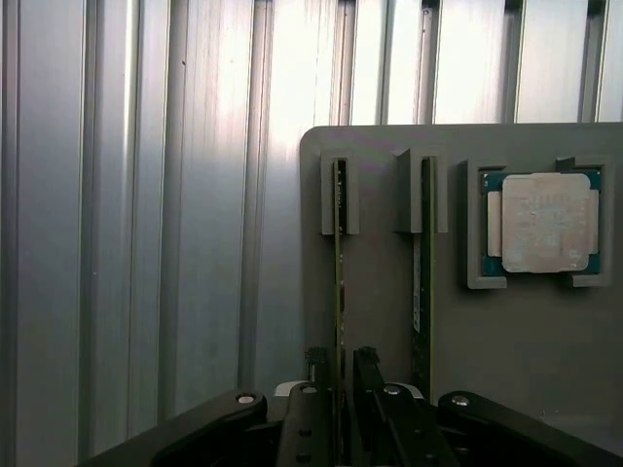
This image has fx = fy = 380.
What does the square silver processor located at (548,208) measure across? A rough figure will do.
Around 4 centimeters.
How far is the square silver processor located at (548,208) from where the picture was taken? A rough figure will do.
Around 16 centimeters.
